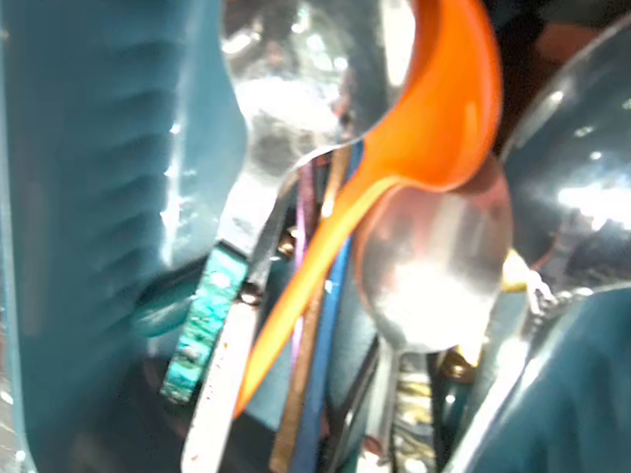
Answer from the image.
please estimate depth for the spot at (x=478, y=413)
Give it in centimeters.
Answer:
14.9
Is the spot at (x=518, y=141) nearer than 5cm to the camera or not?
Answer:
No.
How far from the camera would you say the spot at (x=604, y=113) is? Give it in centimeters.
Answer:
9.7
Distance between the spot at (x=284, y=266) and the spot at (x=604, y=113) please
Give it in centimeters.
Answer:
10.2
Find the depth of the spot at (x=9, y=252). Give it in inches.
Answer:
5.5
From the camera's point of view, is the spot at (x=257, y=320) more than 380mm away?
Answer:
No.
